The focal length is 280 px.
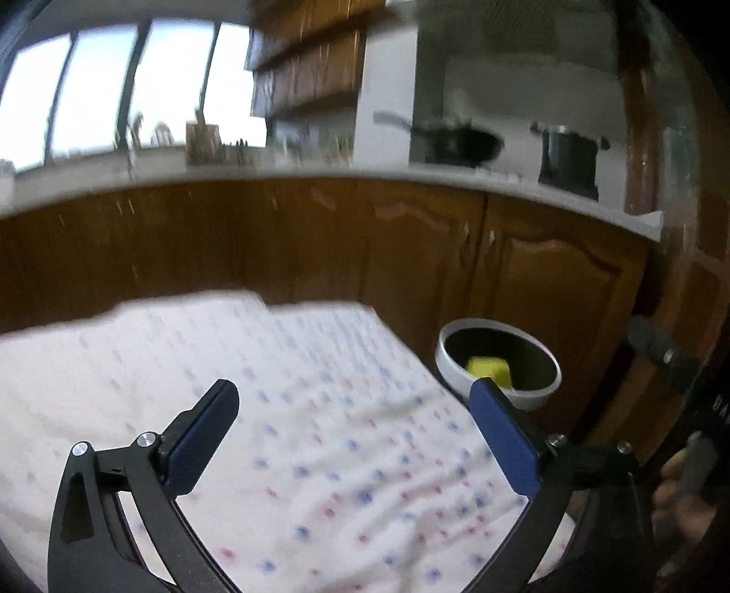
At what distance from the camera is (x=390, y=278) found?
0.91 m

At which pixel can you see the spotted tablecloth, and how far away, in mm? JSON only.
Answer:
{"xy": [319, 456], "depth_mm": 233}

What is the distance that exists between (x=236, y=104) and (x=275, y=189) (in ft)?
4.35

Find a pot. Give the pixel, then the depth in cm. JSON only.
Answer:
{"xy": [570, 159], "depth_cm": 56.6}

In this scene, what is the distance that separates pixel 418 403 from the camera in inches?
12.05

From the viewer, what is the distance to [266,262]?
1.45 metres

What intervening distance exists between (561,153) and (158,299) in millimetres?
1899

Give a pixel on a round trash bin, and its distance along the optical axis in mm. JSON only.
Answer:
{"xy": [532, 363], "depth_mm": 405}

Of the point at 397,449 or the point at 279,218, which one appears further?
the point at 279,218

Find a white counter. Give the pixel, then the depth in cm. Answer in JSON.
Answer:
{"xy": [319, 171], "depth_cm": 101.4}

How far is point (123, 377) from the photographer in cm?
27.6

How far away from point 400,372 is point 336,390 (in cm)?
9.1

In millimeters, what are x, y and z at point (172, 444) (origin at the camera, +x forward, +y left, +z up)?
(62, 52, -42)

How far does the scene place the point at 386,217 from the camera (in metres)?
0.86

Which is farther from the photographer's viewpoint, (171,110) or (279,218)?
(171,110)

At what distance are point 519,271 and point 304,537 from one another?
69.2 centimetres

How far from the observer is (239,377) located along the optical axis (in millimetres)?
327

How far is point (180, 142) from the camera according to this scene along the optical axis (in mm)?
1480

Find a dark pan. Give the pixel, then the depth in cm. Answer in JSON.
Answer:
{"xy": [461, 141], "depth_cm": 79.8}

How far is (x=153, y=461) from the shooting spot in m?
0.06

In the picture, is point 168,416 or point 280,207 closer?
point 168,416

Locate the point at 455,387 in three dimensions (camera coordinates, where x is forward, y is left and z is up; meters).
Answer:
(0.335, -0.134, -0.112)
